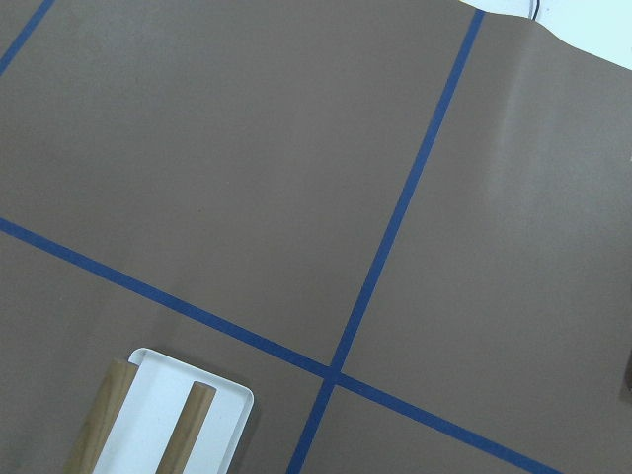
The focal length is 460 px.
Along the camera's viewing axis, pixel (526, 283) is 0.408 m out.
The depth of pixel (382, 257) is 0.407 m.
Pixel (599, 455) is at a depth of 0.375 m.
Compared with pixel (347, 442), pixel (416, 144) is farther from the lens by 0.068 m.
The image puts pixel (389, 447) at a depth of 0.368 m.
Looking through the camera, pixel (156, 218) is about 0.405 m away.
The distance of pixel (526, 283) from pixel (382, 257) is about 0.130 m.
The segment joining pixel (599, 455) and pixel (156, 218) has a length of 0.424 m.
